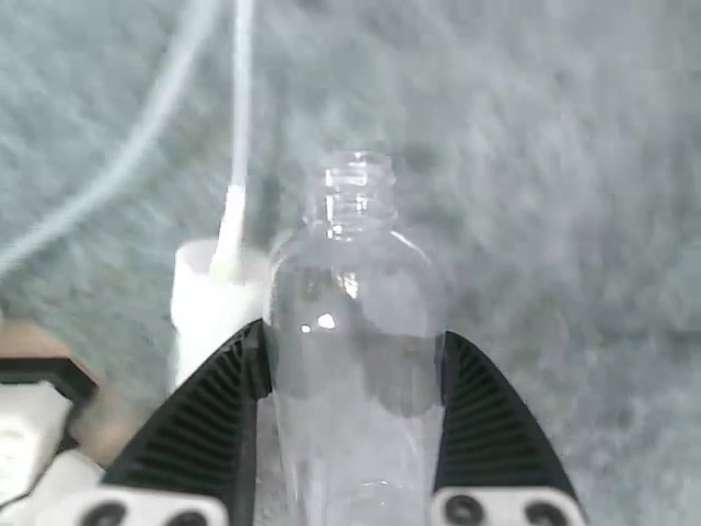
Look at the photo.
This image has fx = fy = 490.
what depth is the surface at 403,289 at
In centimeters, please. 12.4
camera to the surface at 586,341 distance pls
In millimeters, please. 140
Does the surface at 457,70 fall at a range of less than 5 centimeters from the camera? no
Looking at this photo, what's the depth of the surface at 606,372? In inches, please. 5.7
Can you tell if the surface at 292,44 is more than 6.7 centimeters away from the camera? yes
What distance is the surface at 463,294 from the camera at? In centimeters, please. 13.4
